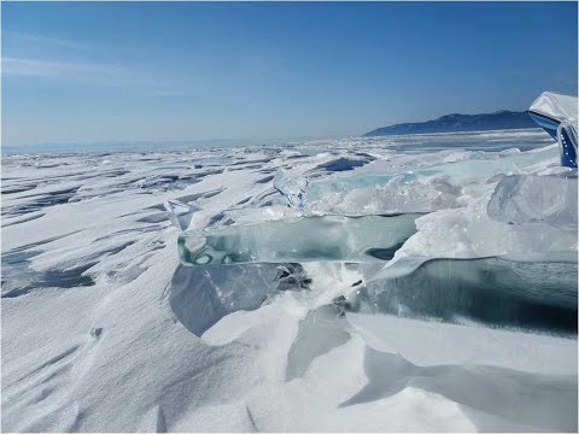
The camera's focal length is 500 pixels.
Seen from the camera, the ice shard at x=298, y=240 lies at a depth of 213 centimetres.
